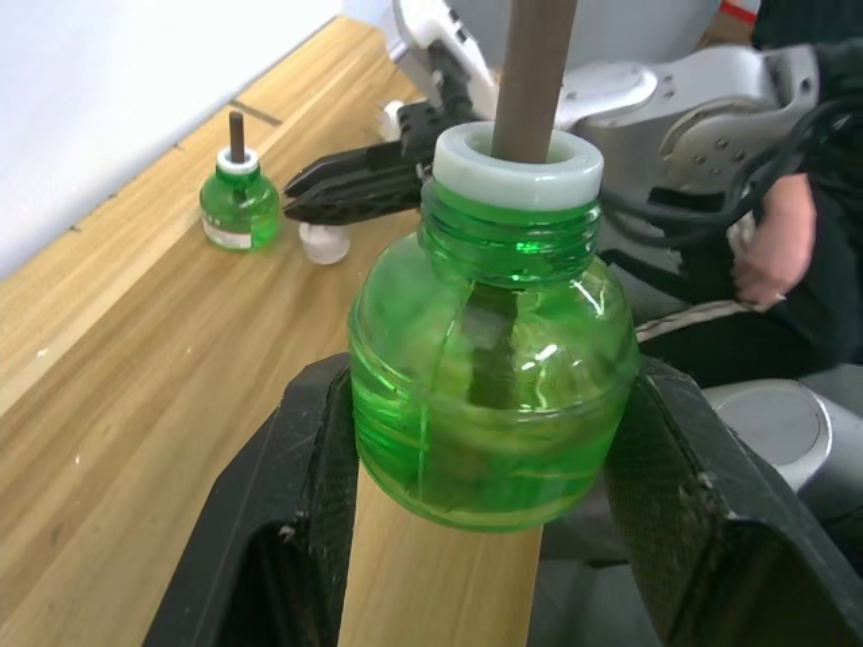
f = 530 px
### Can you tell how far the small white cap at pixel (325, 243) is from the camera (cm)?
approximately 30.5 cm

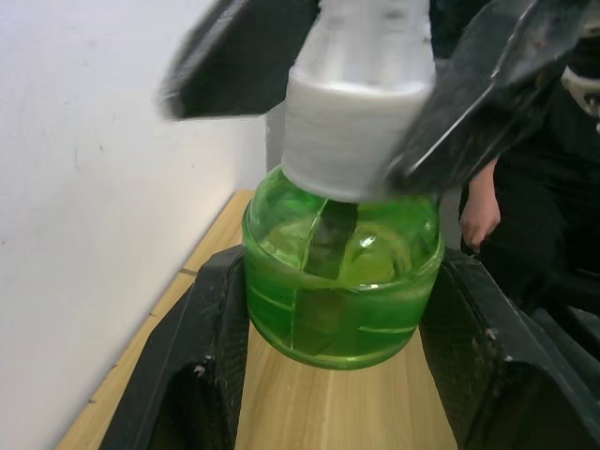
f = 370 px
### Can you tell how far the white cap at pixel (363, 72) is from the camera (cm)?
approximately 5.2 cm

